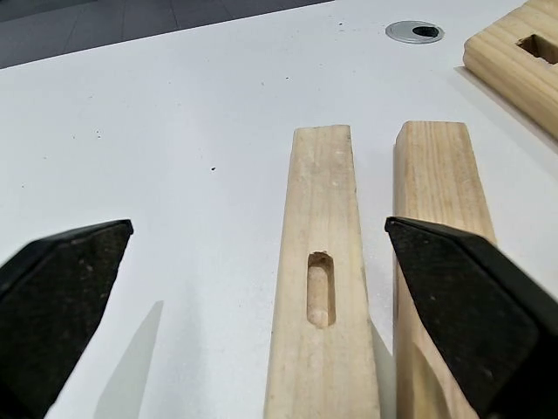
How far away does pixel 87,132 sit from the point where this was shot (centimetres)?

23.6 centimetres

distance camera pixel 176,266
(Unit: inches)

5.8 inches

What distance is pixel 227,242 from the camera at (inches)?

6.1 inches

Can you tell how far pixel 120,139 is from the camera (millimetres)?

226 millimetres

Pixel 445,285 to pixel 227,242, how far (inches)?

4.5 inches

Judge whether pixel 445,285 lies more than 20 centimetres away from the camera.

no

